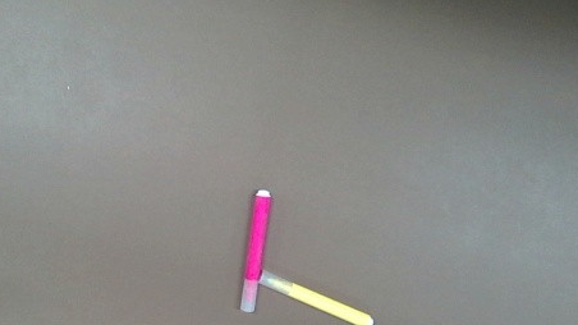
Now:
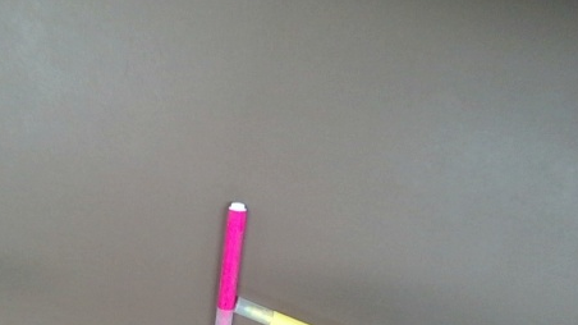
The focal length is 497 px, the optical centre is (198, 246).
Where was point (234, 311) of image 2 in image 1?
[259, 282]
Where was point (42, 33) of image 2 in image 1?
[108, 51]
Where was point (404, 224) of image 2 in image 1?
[402, 210]
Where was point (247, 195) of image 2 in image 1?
[271, 184]
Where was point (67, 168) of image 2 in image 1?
[123, 159]
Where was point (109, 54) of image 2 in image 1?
[161, 68]
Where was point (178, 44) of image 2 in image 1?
[217, 60]
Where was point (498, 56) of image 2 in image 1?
[478, 74]
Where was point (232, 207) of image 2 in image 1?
[258, 194]
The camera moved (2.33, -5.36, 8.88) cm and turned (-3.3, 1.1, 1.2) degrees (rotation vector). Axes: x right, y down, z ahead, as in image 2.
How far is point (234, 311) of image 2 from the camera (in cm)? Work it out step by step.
In image 1: (259, 282)
Lens distortion: small
Corrected for the turn = (259, 282) rotated by (3.3, -1.1, -1.2) degrees = (250, 252)
Disparity in y = 252 - 311 = -59 px
Pixels from centre = 252 - 246 = 6 px
Depth = (focal length × move down - pixels from centre × move ahead) / disparity = (497 × (-5.36) - 6 × 8.88) / (-59) = (-2663.92 - 53.28) / (-59) = -2717.2 / (-59) = 46.1 cm
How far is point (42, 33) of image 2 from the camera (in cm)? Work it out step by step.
In image 1: (108, 51)
Lens distortion: small
Corrected for the turn = (108, 51) rotated by (3.3, -1.1, -1.2) degrees = (91, 18)
Disparity in x = 91 - 42 = 49 px
Pixels from centre = 91 - 198 = -107 px
Depth = (focal length × move right - pixels from centre × move ahead) / disparity = (497 × 2.33 - (-107) × 8.88) / 49 = (1158.01 - (-950.16)) / 49 = 2108.17 / 49 = 43.0 cm
